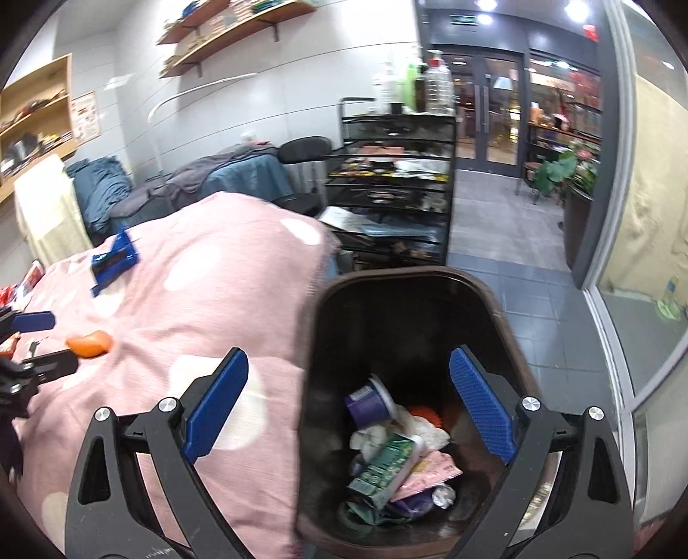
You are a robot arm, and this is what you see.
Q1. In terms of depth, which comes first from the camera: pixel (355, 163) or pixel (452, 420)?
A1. pixel (452, 420)

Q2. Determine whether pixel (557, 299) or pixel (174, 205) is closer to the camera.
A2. pixel (174, 205)

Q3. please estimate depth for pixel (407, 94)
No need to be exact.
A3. ~27 in

